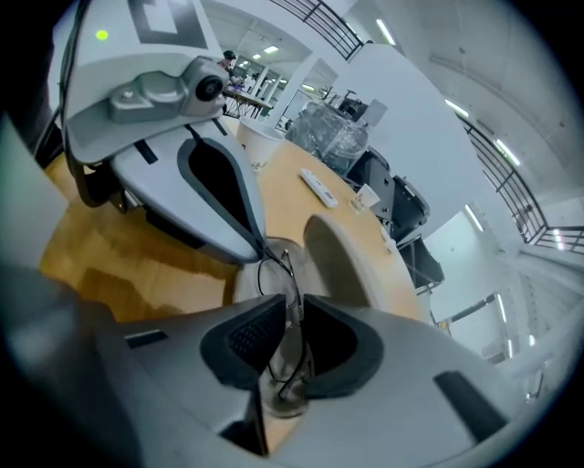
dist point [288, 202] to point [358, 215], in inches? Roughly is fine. 12 in
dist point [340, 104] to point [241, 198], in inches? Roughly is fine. 62 in
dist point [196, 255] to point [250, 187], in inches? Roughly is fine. 3 in
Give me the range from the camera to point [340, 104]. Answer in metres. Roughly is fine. 1.03 m
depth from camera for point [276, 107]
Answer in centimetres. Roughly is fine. 318 cm
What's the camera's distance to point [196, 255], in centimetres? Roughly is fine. 12 cm
